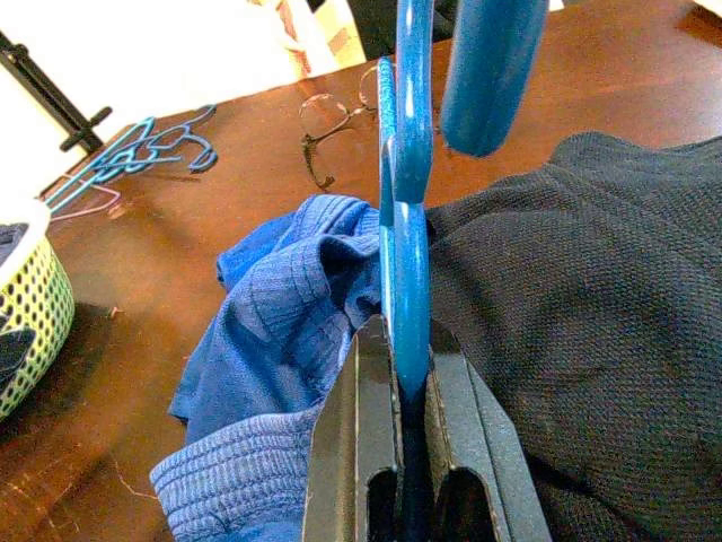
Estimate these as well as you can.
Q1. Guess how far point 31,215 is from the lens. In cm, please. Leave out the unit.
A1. 42.0

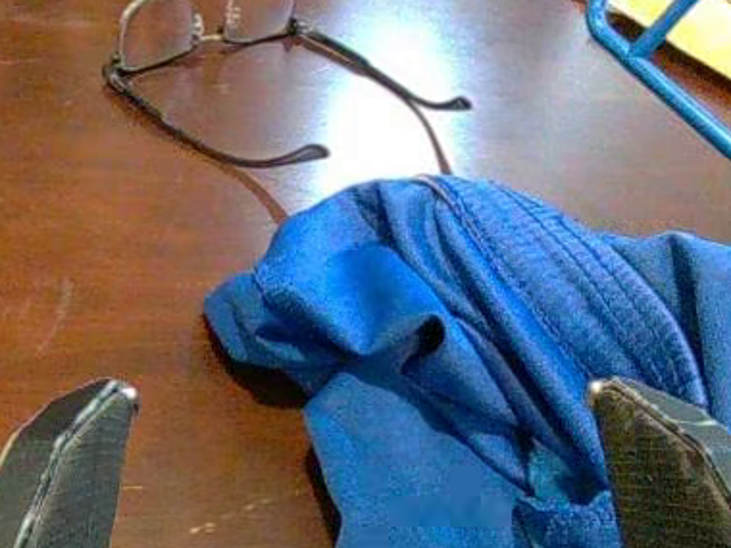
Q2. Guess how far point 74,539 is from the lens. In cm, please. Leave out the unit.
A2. 8.1

